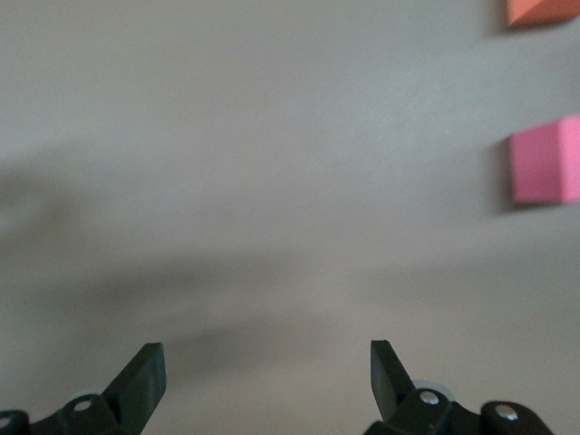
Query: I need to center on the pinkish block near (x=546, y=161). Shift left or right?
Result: Right!
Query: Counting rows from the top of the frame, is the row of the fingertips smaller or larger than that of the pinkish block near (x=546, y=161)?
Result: Larger.
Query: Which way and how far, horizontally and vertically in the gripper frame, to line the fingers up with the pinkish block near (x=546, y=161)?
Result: 20.8 cm right and 9.1 cm up.
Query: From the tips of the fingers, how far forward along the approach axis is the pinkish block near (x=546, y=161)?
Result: Roughly 11.3 cm.
